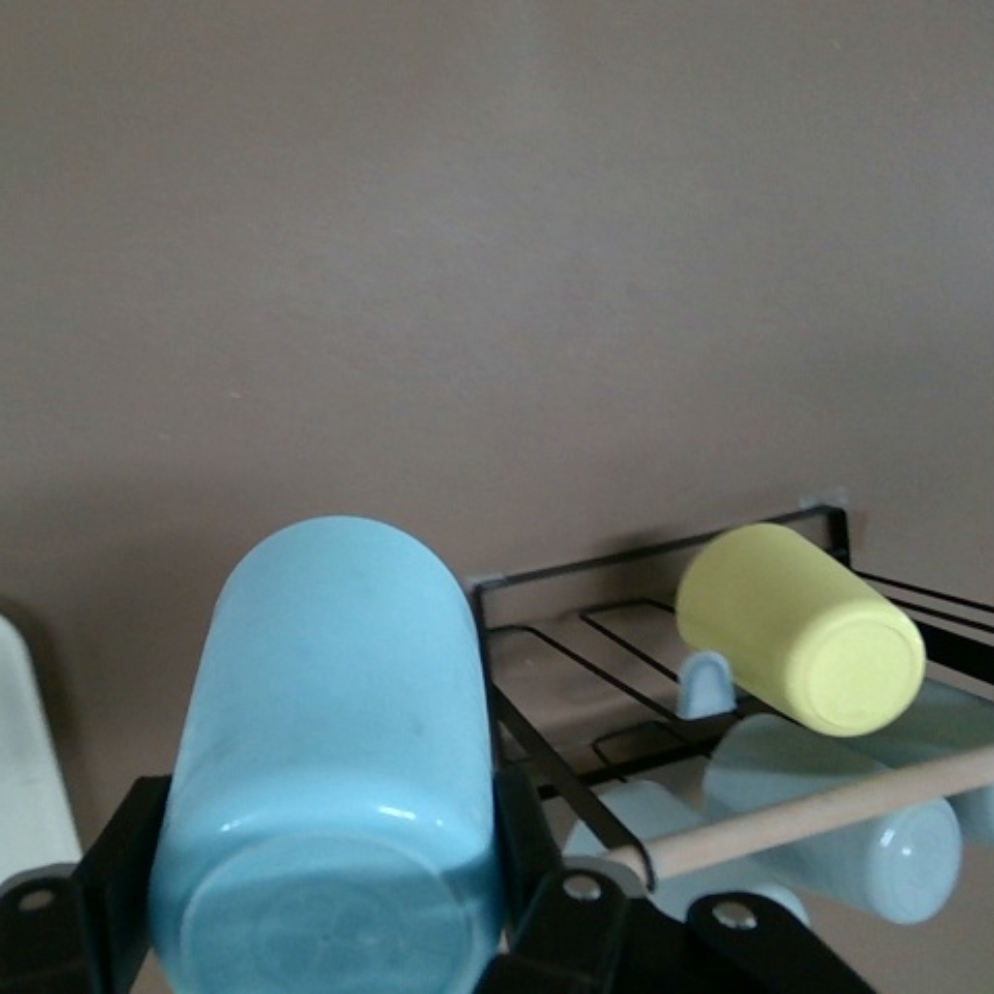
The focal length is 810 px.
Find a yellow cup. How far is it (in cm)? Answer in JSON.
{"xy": [808, 640], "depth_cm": 30.1}
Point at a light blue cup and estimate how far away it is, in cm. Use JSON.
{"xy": [326, 858], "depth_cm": 11.8}
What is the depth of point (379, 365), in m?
0.41
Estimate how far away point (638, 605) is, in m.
0.46
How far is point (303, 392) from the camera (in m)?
0.41
